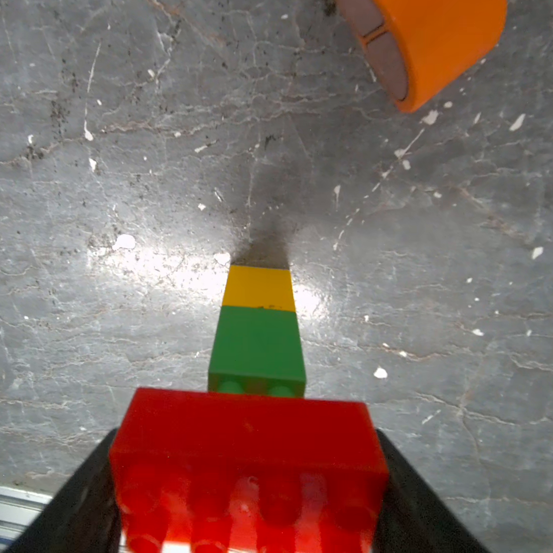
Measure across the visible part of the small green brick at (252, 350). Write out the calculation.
Real size ≈ 3.1 cm
Edge pixels: (213, 348), (302, 354)
Apparent size = sqrt((302 - 213)^2 + (354 - 348)^2) = 89 px
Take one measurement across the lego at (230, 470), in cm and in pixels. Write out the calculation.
Real size ≈ 6.4 cm
Edge pixels: (111, 470), (387, 470)
Apparent size = 387 - 111 = 276 px
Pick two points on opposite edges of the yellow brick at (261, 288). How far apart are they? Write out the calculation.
Real size ≈ 3.0 cm
Edge pixels: (226, 285), (292, 291)
Apparent size = sqrt((292 - 226)^2 + (291 - 285)^2) = 66 px
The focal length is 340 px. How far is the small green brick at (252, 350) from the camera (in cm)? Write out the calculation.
Distance from the camera = focal length * real size / apparent size = 340 * 3.1 / 89 = 11.8 cm
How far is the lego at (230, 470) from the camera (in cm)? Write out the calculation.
Distance from the camera = focal length * real size / apparent size = 340 * 6.4 / 276 = 7.9 cm
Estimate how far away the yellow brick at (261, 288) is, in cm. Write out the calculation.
Distance from the camera = focal length * real size / apparent size = 340 * 3.0 / 66 = 15.5 cm
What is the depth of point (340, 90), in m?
0.146
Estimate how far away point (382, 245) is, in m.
0.170
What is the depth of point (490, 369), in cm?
19.3
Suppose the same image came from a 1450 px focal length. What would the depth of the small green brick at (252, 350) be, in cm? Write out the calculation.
Distance from the camera = focal length * real size / apparent size = 1450 * 3.1 / 89 = 50.5 cm
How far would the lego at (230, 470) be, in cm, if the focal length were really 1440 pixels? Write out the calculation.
Distance from the camera = focal length * real size / apparent size = 1440 * 6.4 / 276 = 33.4 cm
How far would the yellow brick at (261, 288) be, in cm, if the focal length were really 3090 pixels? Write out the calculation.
Distance from the camera = focal length * real size / apparent size = 3090 * 3.0 / 66 = 140.5 cm
